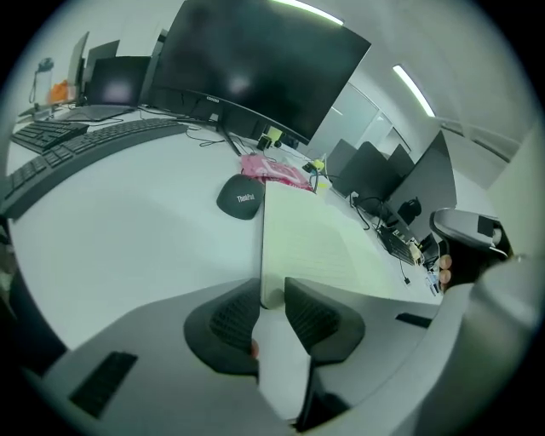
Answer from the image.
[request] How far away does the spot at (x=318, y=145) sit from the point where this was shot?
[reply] 104 inches
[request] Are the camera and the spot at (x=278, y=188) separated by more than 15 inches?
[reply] Nope
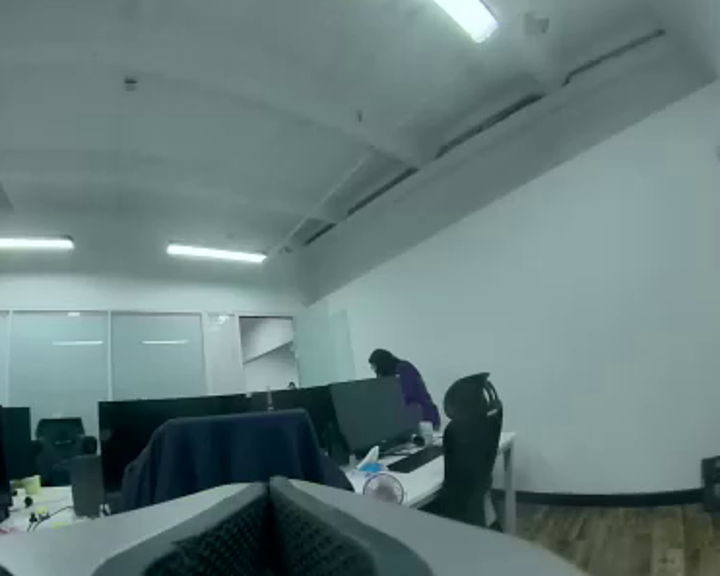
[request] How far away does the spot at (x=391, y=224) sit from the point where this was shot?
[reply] 163 inches
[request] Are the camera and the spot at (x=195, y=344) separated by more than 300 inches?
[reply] Nope
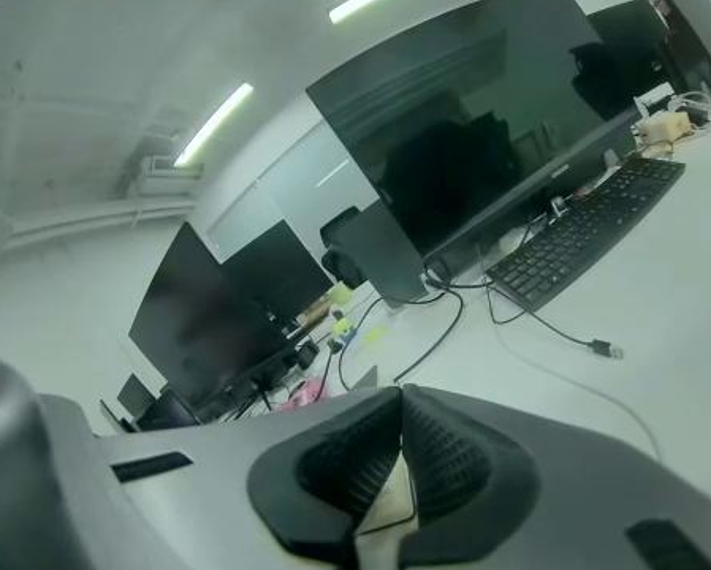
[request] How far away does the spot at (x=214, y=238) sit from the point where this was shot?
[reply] 144 inches
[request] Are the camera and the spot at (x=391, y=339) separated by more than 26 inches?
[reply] Nope
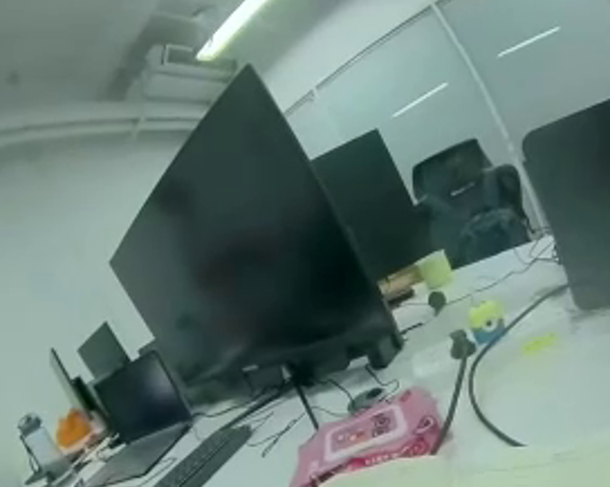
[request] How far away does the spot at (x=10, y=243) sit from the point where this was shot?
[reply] 90 inches
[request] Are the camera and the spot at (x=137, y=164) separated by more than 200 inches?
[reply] Nope
